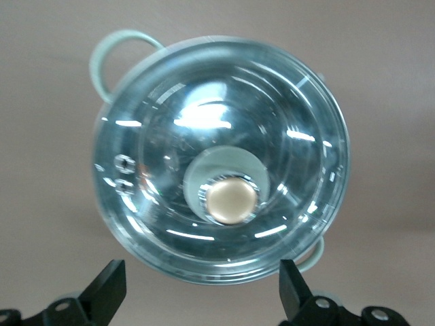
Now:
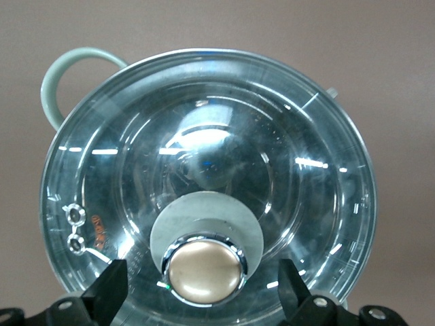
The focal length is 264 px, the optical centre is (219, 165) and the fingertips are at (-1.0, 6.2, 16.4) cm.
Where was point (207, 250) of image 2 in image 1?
[234, 184]
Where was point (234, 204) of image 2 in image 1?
[249, 156]
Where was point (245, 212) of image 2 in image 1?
[256, 162]
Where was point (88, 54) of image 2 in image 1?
[133, 36]
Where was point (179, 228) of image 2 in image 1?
[209, 172]
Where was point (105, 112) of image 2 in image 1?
[149, 85]
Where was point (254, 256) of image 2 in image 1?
[262, 195]
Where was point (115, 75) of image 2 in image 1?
[158, 55]
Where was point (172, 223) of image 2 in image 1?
[204, 169]
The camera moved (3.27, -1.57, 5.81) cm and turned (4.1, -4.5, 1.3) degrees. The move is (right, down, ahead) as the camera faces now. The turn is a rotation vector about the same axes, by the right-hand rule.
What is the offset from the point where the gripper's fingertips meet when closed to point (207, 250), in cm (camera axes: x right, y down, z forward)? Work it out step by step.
In image 1: (234, 184)
Lens distortion: small
With the camera's turn undone = (234, 184) rotated by (-4.1, 4.5, -1.3) degrees = (256, 203)
Disparity in x = 256 - 207 = 49 px
Pixels from centre = 256 - 219 = 37 px
Depth = (focal length · move right - pixels from centre · move ahead) / disparity = (264 · 3.27 - 37 · 5.81) / 49 = (863.28 - 214.97) / 49 = 648.31 / 49 = 13.2 cm
Right of the camera = (x - centre x) · depth / focal length = (207 - 219) · 13.2 / 264 = -0.6 cm
Down from the camera = (y - centre y) · depth / focal length = (250 - 165) · 13.2 / 264 = 4.2 cm
Offset = (right, down, depth) - fingertips = (-0.6, 4.2, 13.2) - (-1.0, 6.2, 16.4) = (0.4, -2.0, -3.2) cm
Would the fingertips close on that exact spot? no
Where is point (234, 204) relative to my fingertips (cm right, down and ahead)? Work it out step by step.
In image 1: (249, 156)
Lens distortion: small
With the camera's turn undone = (249, 156) rotated by (-4.1, 4.5, -1.3) degrees = (270, 174)
Disparity in x = 270 - 234 = 36 px
Pixels from centre = 270 - 219 = 51 px
Depth = (focal length · move right - pixels from centre · move ahead) / disparity = (264 · 3.27 - 51 · 5.81) / 36 = (863.28 - 296.31) / 36 = 566.97 / 36 = 15.7 cm
Right of the camera = (x - centre x) · depth / focal length = (234 - 219) · 15.7 / 264 = 0.9 cm
Down from the camera = (y - centre y) · depth / focal length = (204 - 165) · 15.7 / 264 = 2.3 cm
Offset = (right, down, depth) - fingertips = (0.9, 2.3, 15.7) - (-1.0, 6.2, 16.4) = (1.9, -3.9, -0.7) cm
Would the fingertips close on that exact spot? no
